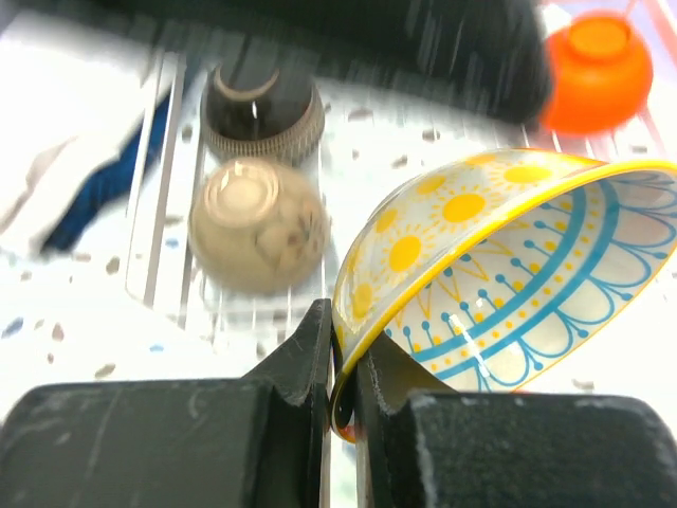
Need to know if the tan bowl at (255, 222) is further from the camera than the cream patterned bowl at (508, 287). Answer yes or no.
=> Yes.
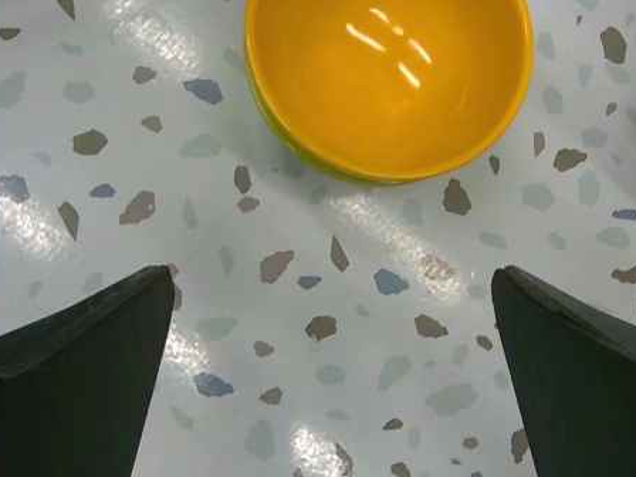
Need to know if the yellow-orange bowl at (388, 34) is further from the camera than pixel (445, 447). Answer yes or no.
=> No.
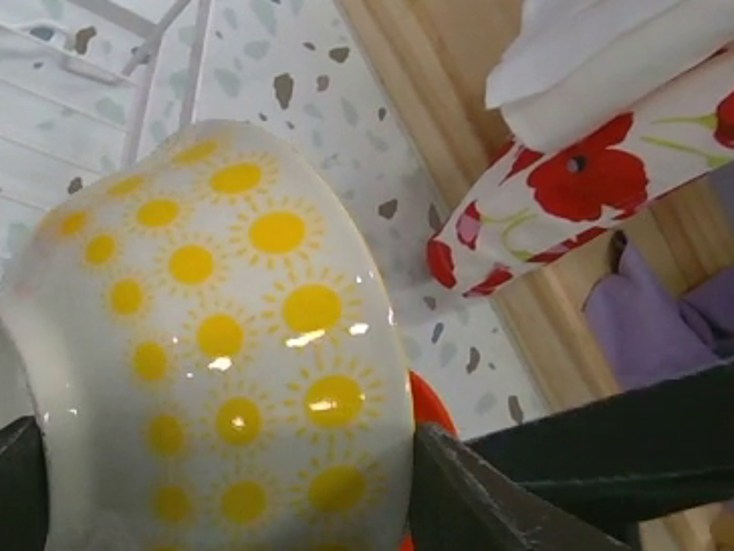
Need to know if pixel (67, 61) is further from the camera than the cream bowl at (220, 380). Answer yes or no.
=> Yes.
